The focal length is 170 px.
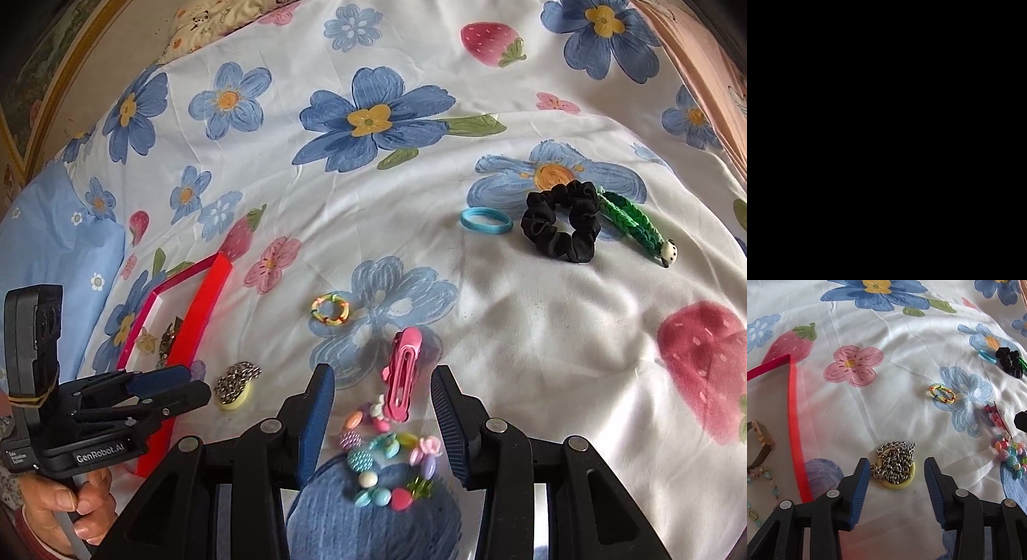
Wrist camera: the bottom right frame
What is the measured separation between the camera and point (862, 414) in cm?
17.8

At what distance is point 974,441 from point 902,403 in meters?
0.094

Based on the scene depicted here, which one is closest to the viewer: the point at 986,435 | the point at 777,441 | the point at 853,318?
the point at 777,441

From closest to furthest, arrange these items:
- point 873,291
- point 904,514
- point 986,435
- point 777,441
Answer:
point 904,514
point 777,441
point 986,435
point 873,291

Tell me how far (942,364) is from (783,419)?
22.4 cm

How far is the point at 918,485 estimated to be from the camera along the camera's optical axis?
0.464 feet

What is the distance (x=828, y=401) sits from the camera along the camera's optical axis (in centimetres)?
18.5

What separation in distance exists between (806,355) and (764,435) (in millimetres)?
137

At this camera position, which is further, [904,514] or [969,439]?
[969,439]

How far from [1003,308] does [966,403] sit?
0.586 metres

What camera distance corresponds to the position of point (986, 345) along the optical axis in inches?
10.78

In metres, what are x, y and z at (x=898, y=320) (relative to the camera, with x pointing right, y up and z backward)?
(0.019, 0.182, -0.265)

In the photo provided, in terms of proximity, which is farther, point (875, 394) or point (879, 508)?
point (875, 394)

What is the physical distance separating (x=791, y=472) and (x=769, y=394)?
0.117m

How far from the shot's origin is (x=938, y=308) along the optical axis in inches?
13.13

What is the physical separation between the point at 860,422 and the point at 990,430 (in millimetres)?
158

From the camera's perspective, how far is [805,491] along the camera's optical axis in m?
0.116

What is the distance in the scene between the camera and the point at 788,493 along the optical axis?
0.418ft

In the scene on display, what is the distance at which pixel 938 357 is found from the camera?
0.751 ft

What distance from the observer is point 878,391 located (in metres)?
0.194

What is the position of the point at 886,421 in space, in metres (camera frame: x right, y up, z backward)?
(0.000, -0.001, -0.175)

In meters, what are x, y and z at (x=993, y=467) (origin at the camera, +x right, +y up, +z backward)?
(0.115, -0.053, -0.150)
